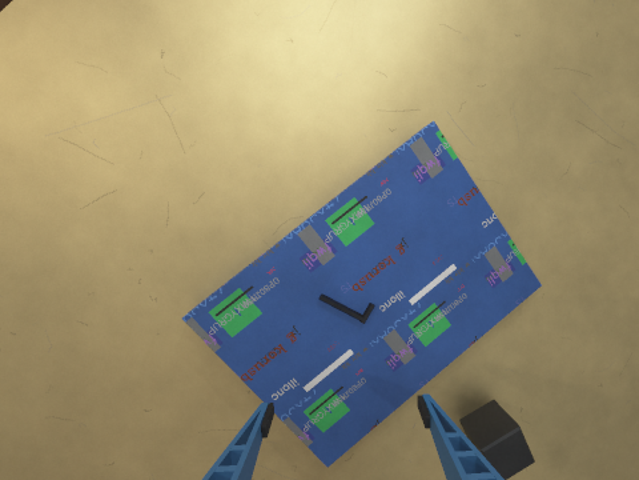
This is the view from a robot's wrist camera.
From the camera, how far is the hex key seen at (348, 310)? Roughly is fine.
Roughly 203 millimetres.
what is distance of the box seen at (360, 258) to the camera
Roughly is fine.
Roughly 203 millimetres.
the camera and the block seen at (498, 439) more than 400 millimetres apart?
No.
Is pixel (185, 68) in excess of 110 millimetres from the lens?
Yes.
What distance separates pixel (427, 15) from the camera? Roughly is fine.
Roughly 206 millimetres.
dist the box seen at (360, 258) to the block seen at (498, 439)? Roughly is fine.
Roughly 173 millimetres.
